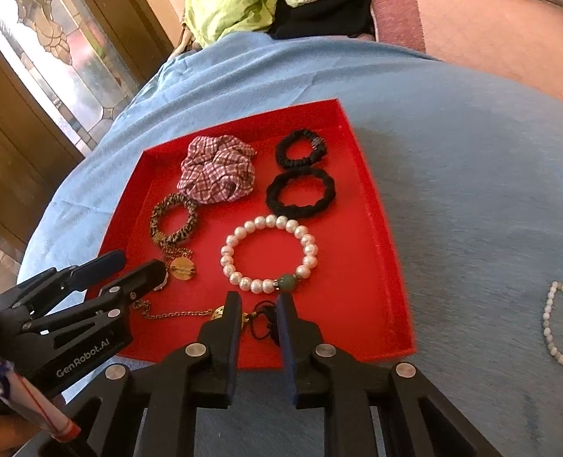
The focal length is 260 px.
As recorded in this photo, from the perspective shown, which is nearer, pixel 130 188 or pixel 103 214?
pixel 130 188

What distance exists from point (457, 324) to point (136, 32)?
1231 millimetres

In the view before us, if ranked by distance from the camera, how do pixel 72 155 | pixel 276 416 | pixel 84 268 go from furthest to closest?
pixel 72 155 → pixel 84 268 → pixel 276 416

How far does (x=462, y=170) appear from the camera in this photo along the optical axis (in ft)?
0.642

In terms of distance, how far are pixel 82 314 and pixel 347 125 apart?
247 mm

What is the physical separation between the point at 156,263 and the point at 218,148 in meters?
0.135

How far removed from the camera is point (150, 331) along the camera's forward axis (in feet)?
0.589

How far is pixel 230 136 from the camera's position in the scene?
25.2 centimetres

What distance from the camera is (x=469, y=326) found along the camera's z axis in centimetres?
12.8

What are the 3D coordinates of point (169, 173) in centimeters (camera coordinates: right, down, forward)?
(-13.4, -6.6, 29.1)

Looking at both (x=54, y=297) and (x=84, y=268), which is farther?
(x=84, y=268)

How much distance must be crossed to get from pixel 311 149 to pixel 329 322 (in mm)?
167

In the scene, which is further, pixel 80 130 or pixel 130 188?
pixel 80 130

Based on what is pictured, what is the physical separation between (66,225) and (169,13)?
1037 millimetres

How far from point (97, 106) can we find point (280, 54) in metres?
0.763

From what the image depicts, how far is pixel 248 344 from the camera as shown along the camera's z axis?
16.0cm

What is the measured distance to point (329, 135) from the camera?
26.0 centimetres

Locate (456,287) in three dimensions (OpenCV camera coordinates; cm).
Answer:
(11.9, 3.9, 14.6)

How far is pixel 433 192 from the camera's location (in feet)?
0.633

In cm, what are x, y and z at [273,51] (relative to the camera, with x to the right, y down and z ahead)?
(-0.6, -31.8, 39.5)

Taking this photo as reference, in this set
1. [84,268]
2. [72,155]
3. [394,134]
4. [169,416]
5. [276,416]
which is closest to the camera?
[169,416]

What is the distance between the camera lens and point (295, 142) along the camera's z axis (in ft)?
0.868

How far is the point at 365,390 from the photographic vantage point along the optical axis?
6.5 centimetres
